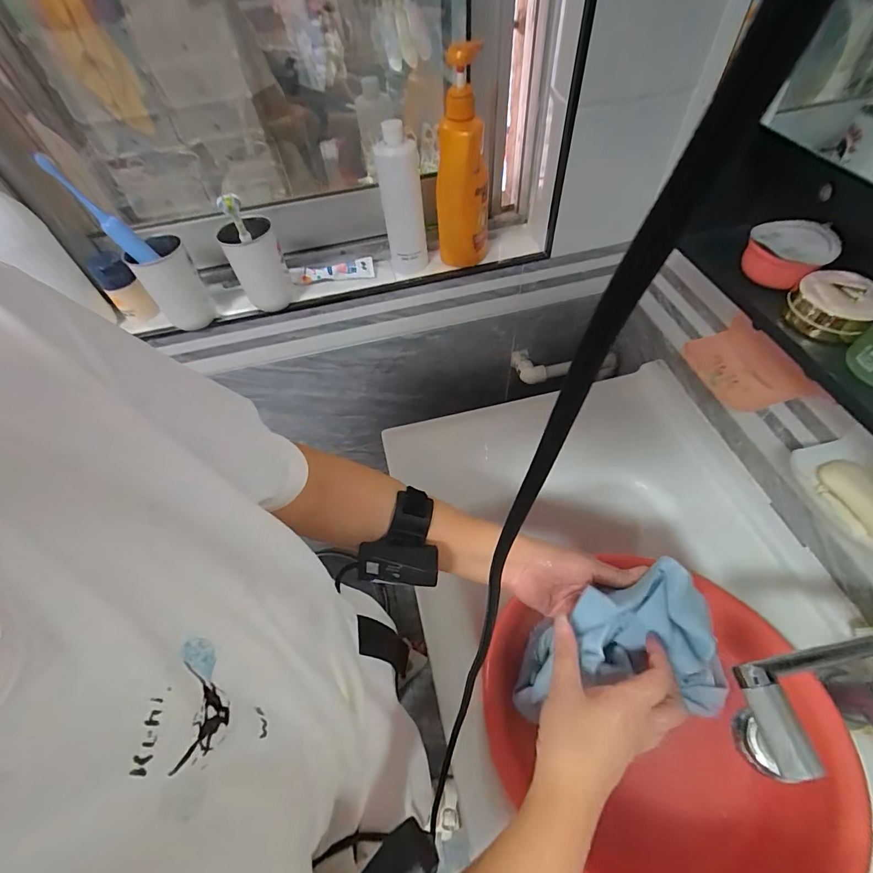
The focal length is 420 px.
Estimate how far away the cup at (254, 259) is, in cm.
61.4
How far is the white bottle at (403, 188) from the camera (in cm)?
64.8
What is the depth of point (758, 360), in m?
0.548
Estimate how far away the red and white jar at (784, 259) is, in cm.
44.3
